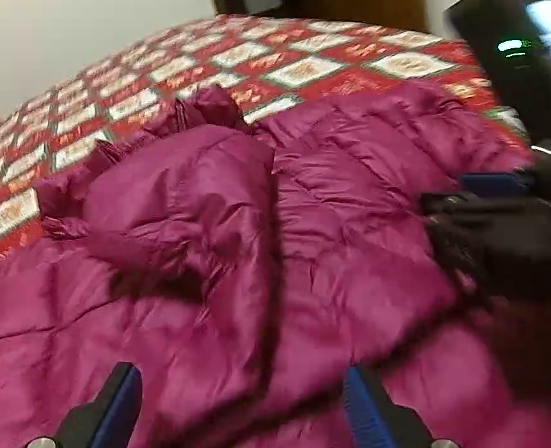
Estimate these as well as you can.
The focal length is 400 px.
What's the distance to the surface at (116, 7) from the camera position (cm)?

Roughly 146.0 cm from the viewpoint.

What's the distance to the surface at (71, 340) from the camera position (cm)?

Roughly 18.6 cm from the viewpoint.

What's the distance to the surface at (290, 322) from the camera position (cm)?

Roughly 16.5 cm from the viewpoint.

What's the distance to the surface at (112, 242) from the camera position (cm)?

Roughly 20.2 cm from the viewpoint.

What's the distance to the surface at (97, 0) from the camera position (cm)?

Roughly 140.1 cm from the viewpoint.

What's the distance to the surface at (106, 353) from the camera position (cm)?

Roughly 17.5 cm from the viewpoint.

